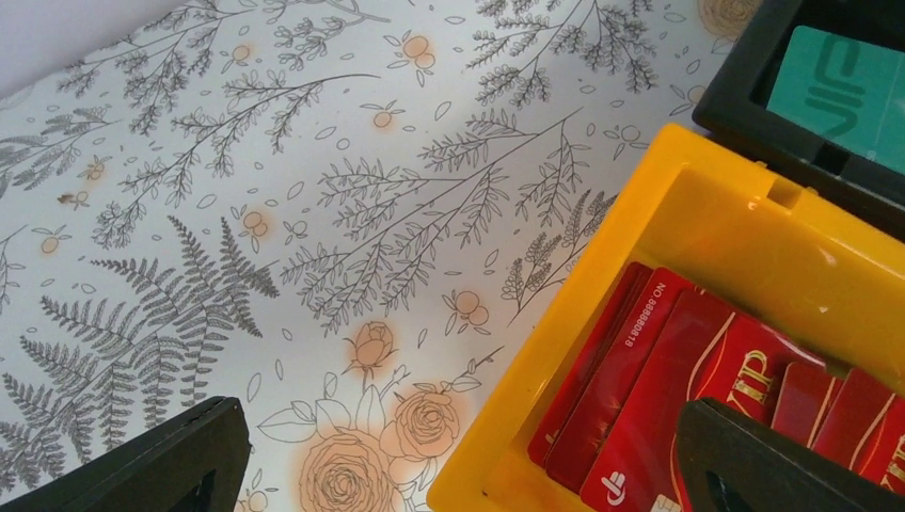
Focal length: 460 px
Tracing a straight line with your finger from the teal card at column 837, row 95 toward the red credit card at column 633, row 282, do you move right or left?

left

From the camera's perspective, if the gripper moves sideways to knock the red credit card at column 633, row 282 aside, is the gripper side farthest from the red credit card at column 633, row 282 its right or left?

left

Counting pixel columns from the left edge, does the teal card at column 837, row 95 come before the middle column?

no

